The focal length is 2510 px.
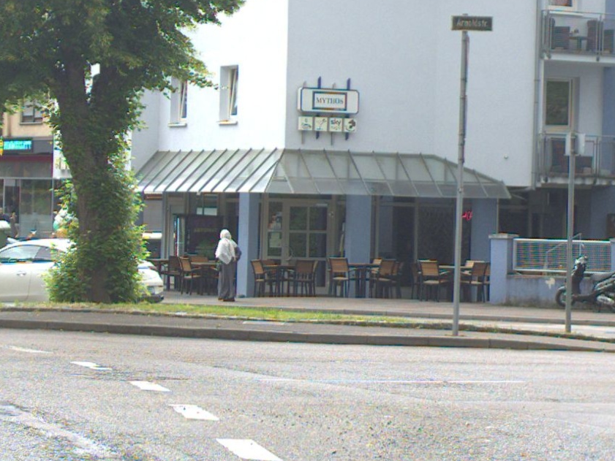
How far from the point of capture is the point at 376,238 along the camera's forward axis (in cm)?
5737

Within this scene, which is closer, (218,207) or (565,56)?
(565,56)

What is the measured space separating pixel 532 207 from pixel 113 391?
134 ft

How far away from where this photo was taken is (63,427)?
1748 centimetres

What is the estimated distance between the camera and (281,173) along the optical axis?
57426 millimetres

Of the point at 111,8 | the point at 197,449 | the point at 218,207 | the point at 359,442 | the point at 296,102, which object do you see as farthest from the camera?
the point at 218,207

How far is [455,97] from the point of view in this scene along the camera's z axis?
191 ft

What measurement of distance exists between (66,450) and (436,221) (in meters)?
44.9

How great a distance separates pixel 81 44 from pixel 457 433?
21.2 metres

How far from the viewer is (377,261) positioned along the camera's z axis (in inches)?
2259

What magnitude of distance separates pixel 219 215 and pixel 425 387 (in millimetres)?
39646

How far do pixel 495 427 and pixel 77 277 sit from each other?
68.0 ft

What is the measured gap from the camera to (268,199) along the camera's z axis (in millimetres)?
58200

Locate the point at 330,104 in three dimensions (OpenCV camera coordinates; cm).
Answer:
(52, -281, 5647)

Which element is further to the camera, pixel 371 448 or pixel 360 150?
pixel 360 150

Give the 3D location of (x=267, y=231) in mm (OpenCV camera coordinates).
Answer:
(-933, 17, 58178)

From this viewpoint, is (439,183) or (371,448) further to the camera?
(439,183)

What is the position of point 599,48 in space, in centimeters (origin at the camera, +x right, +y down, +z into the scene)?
(701, -435, 6048)

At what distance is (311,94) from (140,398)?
119ft

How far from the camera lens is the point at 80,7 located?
36695 mm

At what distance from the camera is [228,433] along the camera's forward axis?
17.3 metres

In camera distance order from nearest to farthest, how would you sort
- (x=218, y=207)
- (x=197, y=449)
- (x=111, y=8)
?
1. (x=197, y=449)
2. (x=111, y=8)
3. (x=218, y=207)

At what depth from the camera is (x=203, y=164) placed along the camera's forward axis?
199 ft
